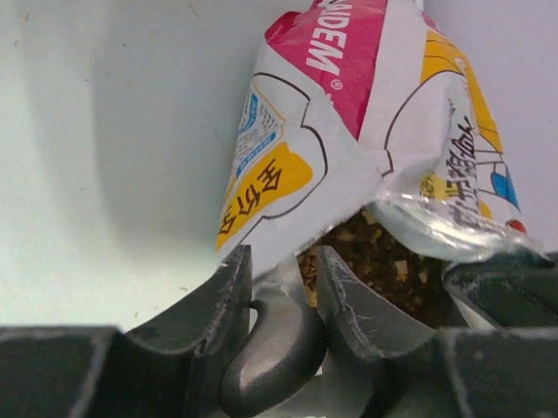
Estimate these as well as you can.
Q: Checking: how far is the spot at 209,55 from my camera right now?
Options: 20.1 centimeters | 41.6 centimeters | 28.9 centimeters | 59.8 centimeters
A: 28.9 centimeters
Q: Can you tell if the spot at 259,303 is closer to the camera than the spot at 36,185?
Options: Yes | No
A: Yes
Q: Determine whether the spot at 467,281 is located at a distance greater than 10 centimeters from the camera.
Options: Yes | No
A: Yes
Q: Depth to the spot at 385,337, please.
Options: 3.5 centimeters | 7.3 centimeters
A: 7.3 centimeters
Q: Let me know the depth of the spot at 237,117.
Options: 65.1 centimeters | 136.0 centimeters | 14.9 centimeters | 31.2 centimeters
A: 31.2 centimeters
